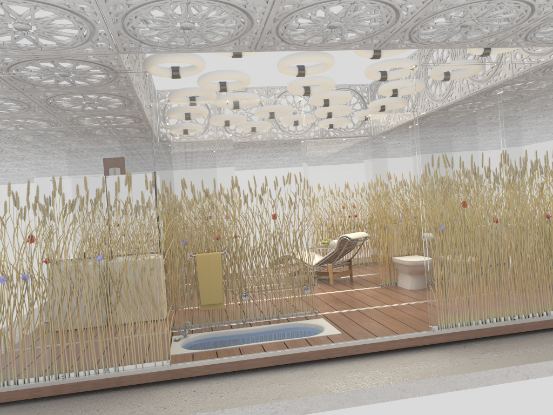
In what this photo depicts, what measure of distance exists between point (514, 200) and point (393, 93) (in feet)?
11.6

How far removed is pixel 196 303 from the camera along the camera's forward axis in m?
5.47

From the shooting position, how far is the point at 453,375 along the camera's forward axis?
3.94 meters

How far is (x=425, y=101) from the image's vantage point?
15.3ft

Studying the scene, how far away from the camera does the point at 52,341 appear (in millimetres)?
4024

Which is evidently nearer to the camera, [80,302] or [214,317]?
[80,302]

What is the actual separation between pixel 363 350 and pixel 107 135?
304 cm

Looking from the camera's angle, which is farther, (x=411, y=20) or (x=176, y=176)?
(x=176, y=176)

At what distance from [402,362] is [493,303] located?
119 centimetres

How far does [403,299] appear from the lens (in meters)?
6.22

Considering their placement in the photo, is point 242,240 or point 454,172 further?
point 242,240

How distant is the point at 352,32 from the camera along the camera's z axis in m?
4.17

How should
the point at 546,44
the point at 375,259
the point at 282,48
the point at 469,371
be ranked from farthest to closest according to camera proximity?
the point at 375,259, the point at 546,44, the point at 282,48, the point at 469,371

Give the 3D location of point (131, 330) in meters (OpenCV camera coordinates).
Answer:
(-1.25, 1.06, 4.14)

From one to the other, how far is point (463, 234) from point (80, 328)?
3.65m

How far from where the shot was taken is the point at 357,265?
9751mm

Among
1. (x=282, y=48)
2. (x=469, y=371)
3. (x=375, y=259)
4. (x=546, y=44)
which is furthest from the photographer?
(x=375, y=259)

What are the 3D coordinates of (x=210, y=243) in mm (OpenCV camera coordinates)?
(-755, 413, 5511)

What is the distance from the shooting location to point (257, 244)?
5.60 m

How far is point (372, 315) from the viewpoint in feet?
18.0

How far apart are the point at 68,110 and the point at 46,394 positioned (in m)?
2.41

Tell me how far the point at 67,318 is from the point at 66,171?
1248 millimetres

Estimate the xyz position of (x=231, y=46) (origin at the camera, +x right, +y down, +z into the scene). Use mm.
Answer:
(-404, -1445, 4292)
